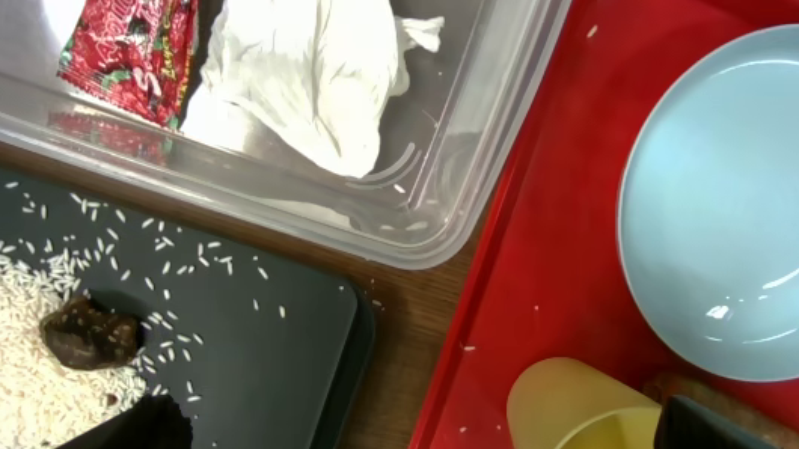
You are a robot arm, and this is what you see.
Which direction, up or down in its own view, must the hand go to point right at the wrapper?

up

fingertips to the black tray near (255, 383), forward component along the gripper's axis only (m)?

0.132

Determine if the end effector, advanced 0.3 metres along its pointing direction, would still be short of the tissue. Answer yes or no.

no

Tell me the horizontal and vertical moves to align the end effector with the tissue. I need it in m. Positive means right and down.

-0.051, -0.049

Sideways adjustment for the wrapper (m)? Count right as positive.

-0.132

